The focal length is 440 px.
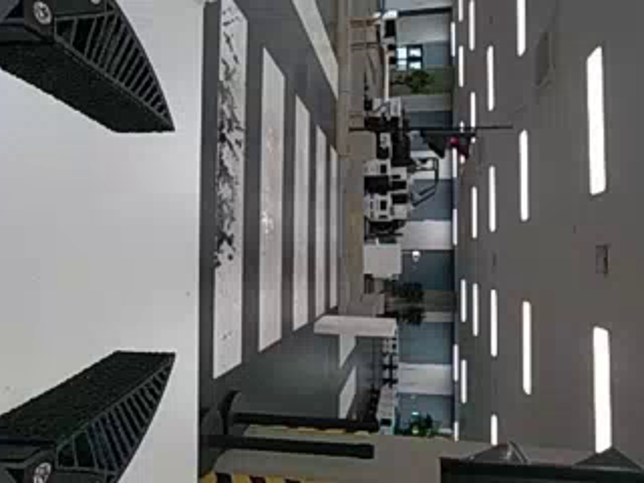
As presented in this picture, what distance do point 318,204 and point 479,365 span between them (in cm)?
636.1

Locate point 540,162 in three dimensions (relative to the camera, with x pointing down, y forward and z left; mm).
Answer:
(-1003, 5437, -2752)

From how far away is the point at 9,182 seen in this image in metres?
0.359

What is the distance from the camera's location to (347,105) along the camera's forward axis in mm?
6649

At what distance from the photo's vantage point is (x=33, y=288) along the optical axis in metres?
0.382

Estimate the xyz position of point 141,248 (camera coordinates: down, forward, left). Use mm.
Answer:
(9, 535, 219)

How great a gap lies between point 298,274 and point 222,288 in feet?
5.710

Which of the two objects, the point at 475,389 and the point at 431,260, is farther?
the point at 431,260

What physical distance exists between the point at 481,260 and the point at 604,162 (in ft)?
19.917

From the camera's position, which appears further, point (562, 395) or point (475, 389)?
point (475, 389)

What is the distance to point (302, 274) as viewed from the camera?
14.536 feet

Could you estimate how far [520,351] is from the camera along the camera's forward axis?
635.4 cm

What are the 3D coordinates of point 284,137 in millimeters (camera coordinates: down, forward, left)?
(-899, 3793, 321)

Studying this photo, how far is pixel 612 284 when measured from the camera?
3.470 m

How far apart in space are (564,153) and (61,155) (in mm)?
5117

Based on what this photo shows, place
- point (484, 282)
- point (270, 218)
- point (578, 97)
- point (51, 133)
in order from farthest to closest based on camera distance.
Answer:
point (484, 282), point (578, 97), point (270, 218), point (51, 133)

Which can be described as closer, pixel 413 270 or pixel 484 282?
pixel 484 282

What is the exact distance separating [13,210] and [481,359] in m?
9.998

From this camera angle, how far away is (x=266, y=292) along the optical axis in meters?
3.333

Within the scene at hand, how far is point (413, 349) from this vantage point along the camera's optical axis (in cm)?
1307.5

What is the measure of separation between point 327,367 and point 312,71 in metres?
3.616

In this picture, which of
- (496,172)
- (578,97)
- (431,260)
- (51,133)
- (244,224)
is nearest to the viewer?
(51,133)

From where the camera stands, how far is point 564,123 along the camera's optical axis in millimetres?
4594
